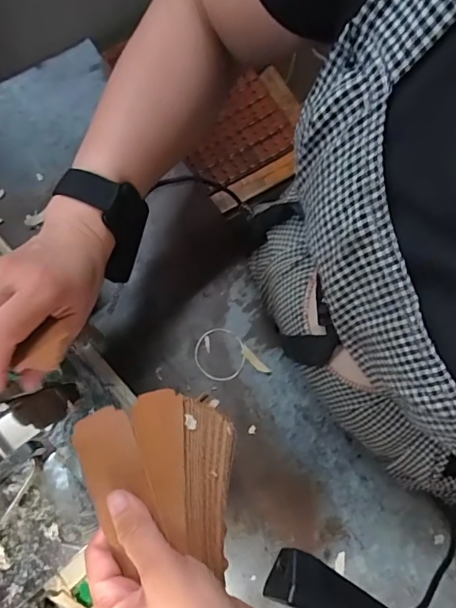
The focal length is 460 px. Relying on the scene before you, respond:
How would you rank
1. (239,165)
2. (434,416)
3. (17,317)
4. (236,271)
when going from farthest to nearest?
1. (239,165)
2. (236,271)
3. (17,317)
4. (434,416)

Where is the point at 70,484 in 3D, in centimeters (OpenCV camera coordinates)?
(-10.1, 11.6, 28.6)

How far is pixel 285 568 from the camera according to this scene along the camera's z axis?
0.818 feet

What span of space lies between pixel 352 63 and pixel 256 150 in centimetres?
51.2

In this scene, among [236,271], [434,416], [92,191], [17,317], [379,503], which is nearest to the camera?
[434,416]

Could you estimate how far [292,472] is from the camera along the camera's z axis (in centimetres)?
42.2

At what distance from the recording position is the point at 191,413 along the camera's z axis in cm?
26.8

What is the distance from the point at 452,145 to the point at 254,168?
1.782 feet

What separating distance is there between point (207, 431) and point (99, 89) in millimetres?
434

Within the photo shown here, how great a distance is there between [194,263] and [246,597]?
322mm

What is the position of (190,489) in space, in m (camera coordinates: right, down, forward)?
(-0.021, 0.104, 0.250)

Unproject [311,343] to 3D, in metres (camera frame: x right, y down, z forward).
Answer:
(0.060, 0.029, 0.334)

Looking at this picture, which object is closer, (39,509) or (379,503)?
(39,509)

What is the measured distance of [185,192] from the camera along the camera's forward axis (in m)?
0.50

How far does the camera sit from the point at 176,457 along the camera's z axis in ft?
0.84

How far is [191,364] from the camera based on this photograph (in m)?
0.45

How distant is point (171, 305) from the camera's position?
47.1 cm

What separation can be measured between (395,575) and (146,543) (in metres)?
0.28

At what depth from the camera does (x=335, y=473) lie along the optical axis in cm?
42.1

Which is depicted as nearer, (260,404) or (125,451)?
(125,451)

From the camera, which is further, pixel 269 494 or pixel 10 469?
pixel 269 494

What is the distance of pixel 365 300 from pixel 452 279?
4.5 centimetres

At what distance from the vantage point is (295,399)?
443 mm
